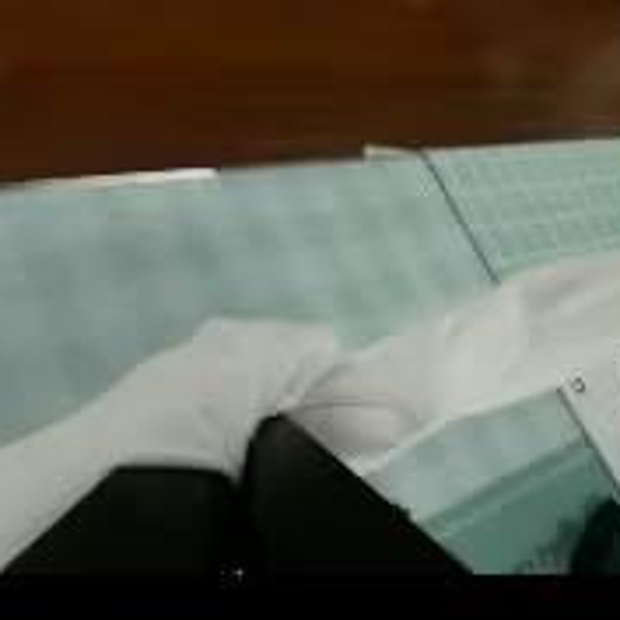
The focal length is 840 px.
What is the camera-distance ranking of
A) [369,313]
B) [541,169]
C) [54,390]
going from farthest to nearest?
[541,169], [369,313], [54,390]

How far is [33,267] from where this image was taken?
64.0 cm

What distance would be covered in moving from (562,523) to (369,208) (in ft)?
1.234

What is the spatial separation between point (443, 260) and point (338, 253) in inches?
6.12

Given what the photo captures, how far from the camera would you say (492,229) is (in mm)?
1029

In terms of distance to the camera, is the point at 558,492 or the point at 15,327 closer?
the point at 15,327

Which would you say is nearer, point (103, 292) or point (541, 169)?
point (103, 292)

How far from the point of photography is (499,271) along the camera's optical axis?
3.276 ft

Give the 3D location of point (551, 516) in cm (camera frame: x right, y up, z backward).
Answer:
(23.9, -20.5, -85.8)

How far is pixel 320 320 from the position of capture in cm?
79.7

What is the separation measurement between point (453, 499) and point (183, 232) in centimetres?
34.8

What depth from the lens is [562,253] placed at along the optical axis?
1.095 meters

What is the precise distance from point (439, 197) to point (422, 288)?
14.8 cm

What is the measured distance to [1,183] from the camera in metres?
0.658

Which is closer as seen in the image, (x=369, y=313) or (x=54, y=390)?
(x=54, y=390)

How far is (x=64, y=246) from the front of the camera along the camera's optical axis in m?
0.664

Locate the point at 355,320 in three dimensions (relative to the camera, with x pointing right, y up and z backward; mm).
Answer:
(44, -10, -825)

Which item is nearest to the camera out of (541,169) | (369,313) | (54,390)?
(54,390)

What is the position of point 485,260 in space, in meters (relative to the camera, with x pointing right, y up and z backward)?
(0.203, 0.057, -0.994)

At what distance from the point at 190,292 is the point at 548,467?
0.425 meters

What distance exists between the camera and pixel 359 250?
0.873 metres

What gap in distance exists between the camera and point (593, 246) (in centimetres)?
115.0

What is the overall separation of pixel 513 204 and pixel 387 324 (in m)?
0.328
